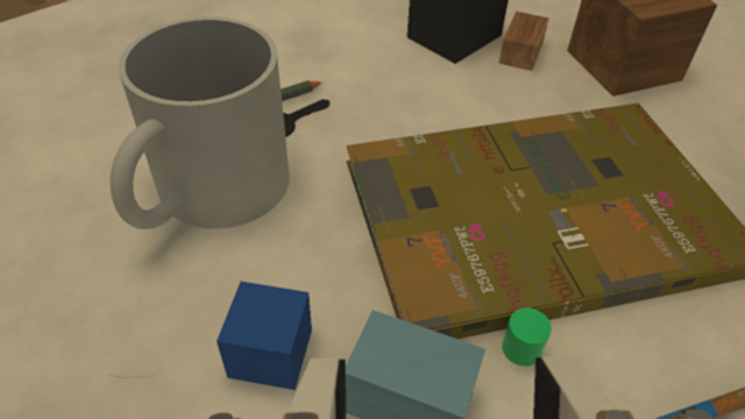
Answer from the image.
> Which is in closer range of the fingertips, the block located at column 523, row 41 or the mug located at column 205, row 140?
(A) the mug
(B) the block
A
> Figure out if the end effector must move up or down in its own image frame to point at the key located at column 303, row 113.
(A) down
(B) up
B
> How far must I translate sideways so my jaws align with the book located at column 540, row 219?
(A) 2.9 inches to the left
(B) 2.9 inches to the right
B
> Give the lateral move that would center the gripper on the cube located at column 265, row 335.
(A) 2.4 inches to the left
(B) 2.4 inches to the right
A
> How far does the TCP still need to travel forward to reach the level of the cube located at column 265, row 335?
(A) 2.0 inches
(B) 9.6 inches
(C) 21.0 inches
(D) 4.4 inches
D
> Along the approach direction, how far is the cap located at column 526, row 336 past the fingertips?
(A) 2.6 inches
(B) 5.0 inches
B
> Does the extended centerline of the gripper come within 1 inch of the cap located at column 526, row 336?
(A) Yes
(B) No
B
